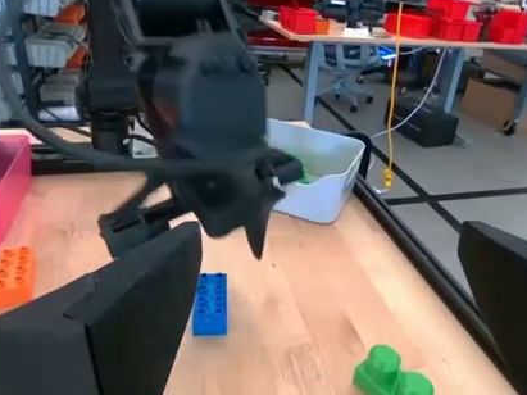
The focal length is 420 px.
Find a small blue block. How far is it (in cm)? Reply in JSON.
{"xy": [209, 312], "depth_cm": 38.5}
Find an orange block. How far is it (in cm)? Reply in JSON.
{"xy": [13, 284], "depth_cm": 39.4}
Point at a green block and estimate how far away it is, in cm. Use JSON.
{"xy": [372, 373], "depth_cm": 33.8}
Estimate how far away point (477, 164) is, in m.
2.82
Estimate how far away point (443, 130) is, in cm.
301.2
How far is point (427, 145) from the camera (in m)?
3.03
